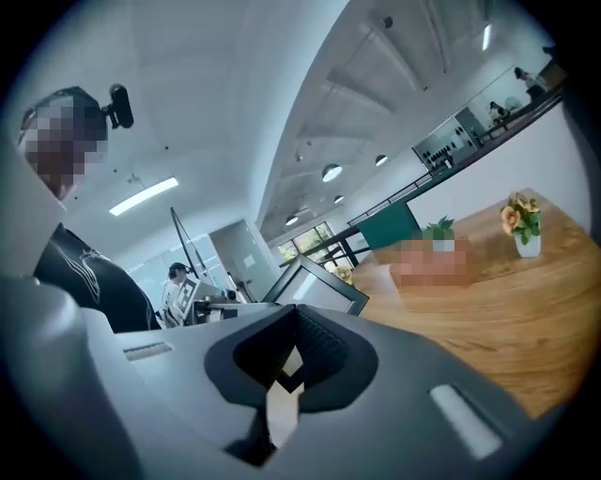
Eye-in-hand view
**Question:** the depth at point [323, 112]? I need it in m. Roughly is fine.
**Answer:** 2.68

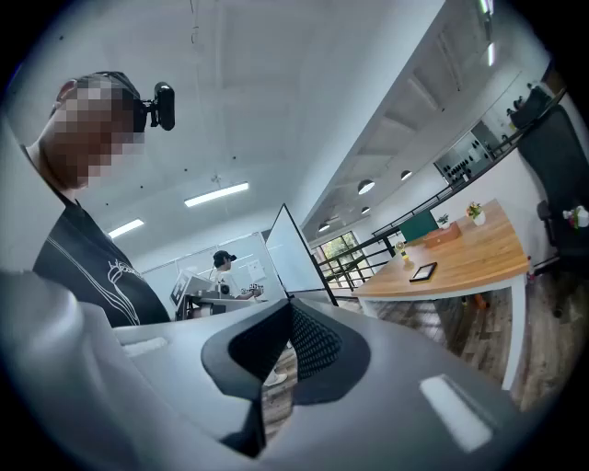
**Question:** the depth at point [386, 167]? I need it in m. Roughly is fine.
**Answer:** 5.00

